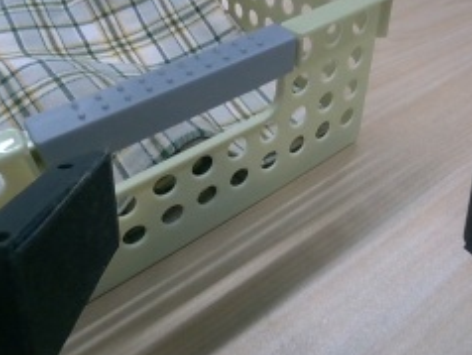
Can I get the width of the grey handle at pixel column 133, row 110, in mm?
Approx. 15 millimeters
What is the longest measurement of the grey handle at pixel column 133, row 110, in mm?
Approx. 77 millimeters
Depth reading at the plaid cloth at pixel column 84, row 30, in mm?
Approx. 236 millimeters
